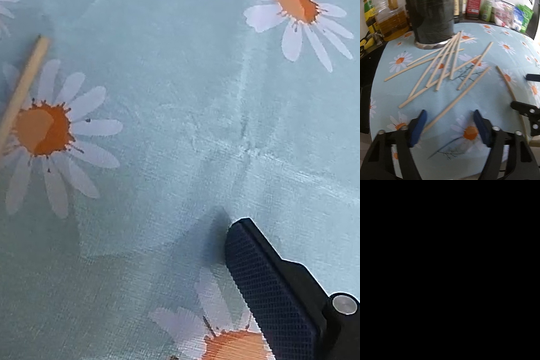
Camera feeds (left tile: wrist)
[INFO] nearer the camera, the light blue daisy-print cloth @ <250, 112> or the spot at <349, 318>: spot at <349, 318>
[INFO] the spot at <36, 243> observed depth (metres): 0.11
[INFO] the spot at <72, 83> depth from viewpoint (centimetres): 12
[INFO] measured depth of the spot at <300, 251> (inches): 5
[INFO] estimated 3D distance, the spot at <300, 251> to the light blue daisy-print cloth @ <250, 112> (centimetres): 5
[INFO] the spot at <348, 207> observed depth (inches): 6
